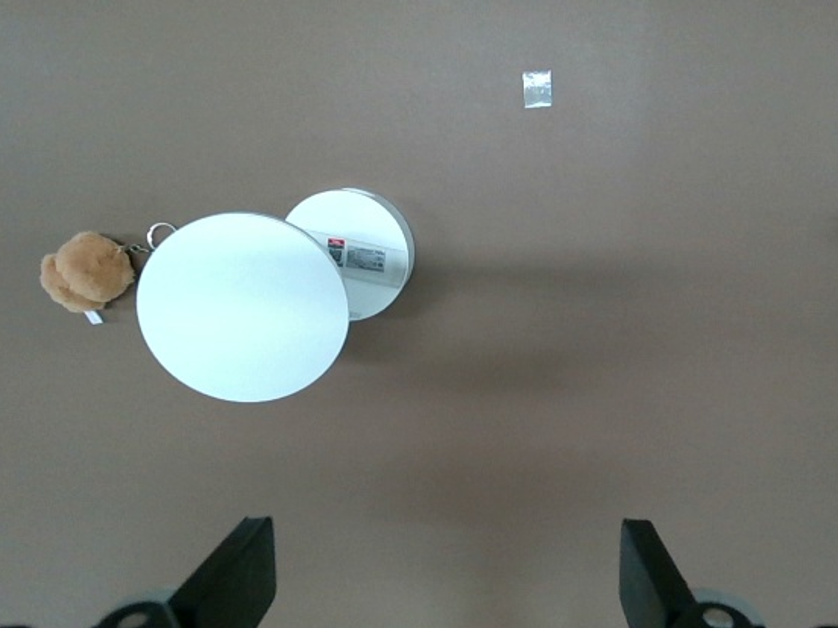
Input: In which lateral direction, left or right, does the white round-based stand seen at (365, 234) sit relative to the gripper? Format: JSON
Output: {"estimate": "left"}
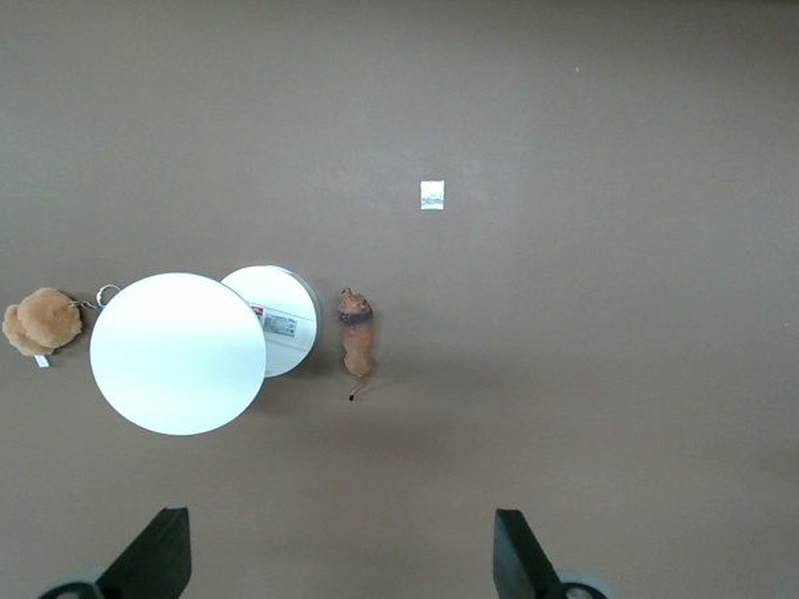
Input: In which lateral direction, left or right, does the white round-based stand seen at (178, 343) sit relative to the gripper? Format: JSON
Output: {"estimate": "left"}
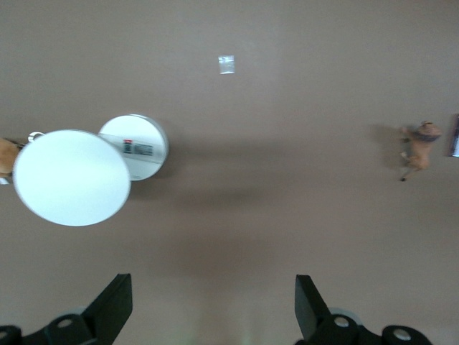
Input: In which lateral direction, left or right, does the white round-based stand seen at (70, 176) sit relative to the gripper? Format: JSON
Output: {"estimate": "left"}
